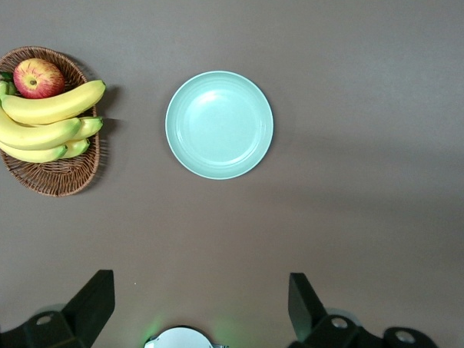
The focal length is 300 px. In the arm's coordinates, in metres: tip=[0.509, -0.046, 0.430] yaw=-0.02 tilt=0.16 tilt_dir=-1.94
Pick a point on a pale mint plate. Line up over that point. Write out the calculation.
Pale mint plate: pixel (219, 120)
Spot straight below the gripper: (227, 157)
Offset right in the image ≈ -0.013 m
Offset up in the image ≈ 0.071 m
Image right, in the arm's axes = (cos(yaw), sin(yaw)) = (cos(-0.02), sin(-0.02)) = (1.000, -0.020)
Image up, in the arm's axes = (-sin(yaw), cos(yaw)) = (0.020, 1.000)
Move = offset right × image right + offset up × image up = -0.013 × (1.000, -0.020) + 0.071 × (0.020, 1.000) = (-0.012, 0.071) m
New position = tip + move = (0.509, -0.046) + (-0.012, 0.071) = (0.497, 0.025) m
Distance to move = √((-0.012)² + 0.071²) = 0.072 m
Lined up before the move (within 0.02 m)? 0.072 ≥ 0.02, so no
